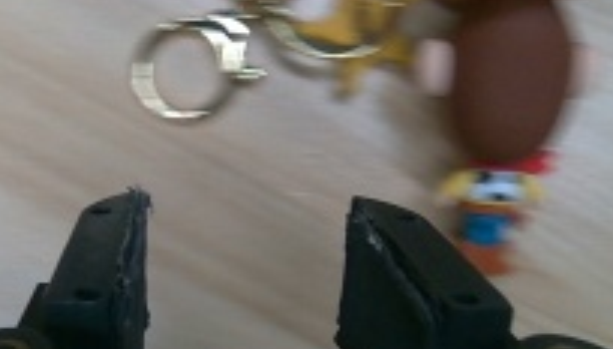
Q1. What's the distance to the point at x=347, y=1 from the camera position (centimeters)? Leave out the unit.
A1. 15.7

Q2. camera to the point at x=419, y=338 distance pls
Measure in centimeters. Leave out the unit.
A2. 8.1

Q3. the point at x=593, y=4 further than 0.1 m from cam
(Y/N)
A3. Y

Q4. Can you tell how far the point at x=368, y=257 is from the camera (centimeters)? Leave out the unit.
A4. 9.9

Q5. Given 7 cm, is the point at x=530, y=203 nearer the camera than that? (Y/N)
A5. N

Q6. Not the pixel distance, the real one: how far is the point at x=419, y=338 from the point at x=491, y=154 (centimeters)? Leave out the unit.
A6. 7.3

